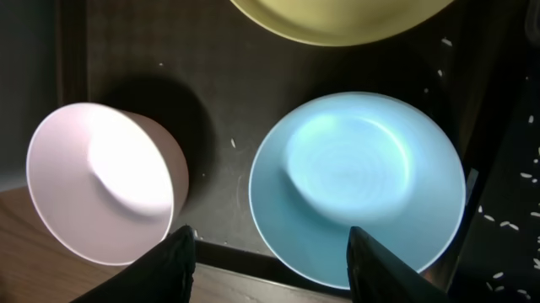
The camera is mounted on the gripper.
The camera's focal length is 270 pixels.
**Question:** Straight-line check: does the round yellow plate at 319,22 lie within 9 cm of the fingertips? (Y/N)
**Answer:** N

**Question:** Which way in the image, up or down, should the robot move the light-blue bowl at 357,164 to put it at the round yellow plate at 319,22?
**Answer:** up

**Question:** Looking at the picture, are the fingertips to the right or to the left of the light-blue bowl at 357,164?
**Answer:** left

**Question:** Would the fingertips overshoot the level of the light-blue bowl at 357,164 were the gripper moved 4.8 cm forward along its axis? (Y/N)
**Answer:** N

